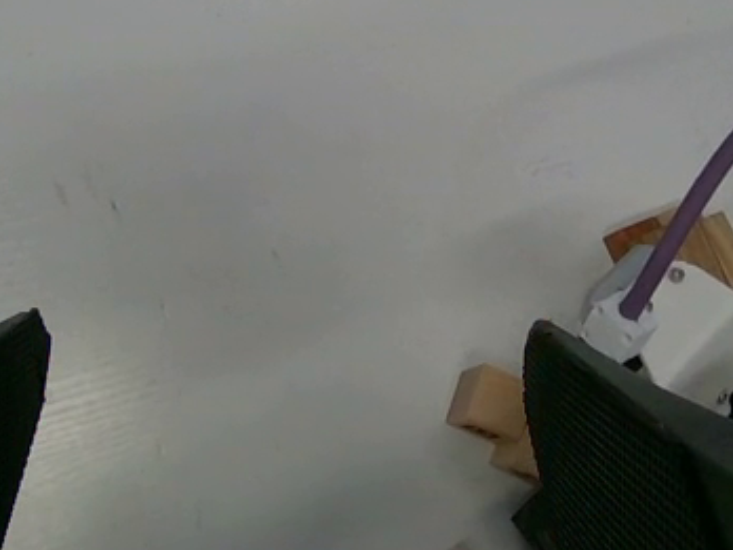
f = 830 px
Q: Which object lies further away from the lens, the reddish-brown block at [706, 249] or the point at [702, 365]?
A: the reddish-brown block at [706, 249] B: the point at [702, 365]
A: A: the reddish-brown block at [706, 249]
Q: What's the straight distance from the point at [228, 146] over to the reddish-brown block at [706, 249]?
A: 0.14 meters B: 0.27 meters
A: B: 0.27 meters
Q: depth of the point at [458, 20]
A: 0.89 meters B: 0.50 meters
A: B: 0.50 meters
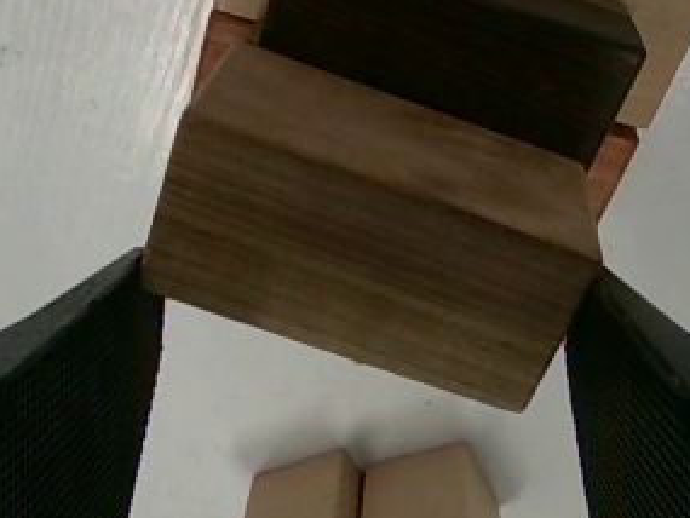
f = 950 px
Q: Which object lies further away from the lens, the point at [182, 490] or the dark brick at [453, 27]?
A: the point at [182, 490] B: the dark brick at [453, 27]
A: A: the point at [182, 490]
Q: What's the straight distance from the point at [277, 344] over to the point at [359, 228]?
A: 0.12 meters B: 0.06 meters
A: A: 0.12 meters
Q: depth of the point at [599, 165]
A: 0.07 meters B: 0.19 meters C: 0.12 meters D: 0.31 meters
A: B: 0.19 meters
